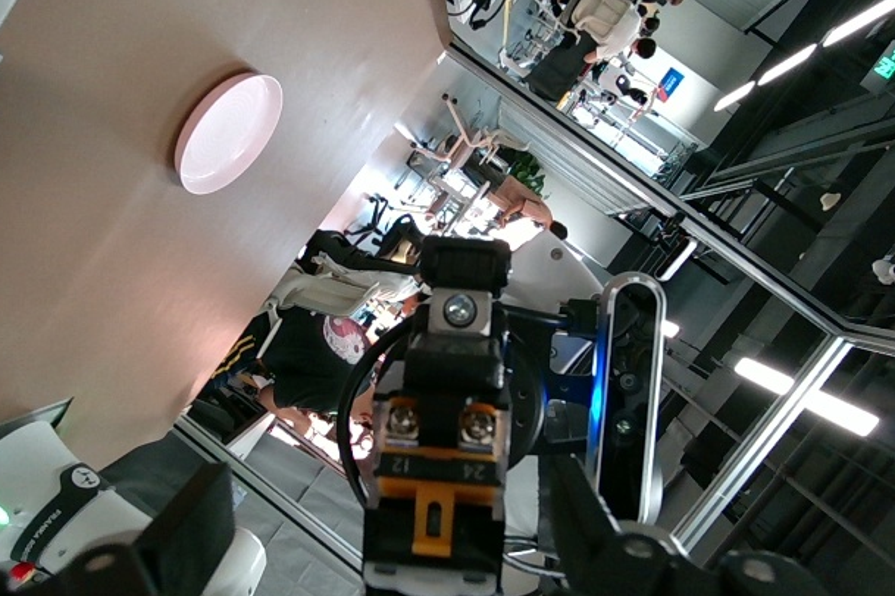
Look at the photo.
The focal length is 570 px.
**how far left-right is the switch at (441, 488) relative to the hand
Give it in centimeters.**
1.3 cm to the right

